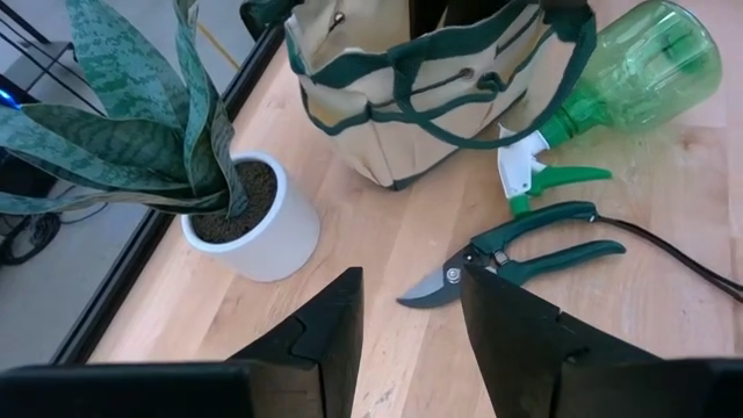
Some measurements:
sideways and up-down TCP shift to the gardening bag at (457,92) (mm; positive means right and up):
(+44, +46)
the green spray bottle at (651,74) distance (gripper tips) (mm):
273
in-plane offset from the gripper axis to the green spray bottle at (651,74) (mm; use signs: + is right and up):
(+189, +57)
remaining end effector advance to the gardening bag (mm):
162
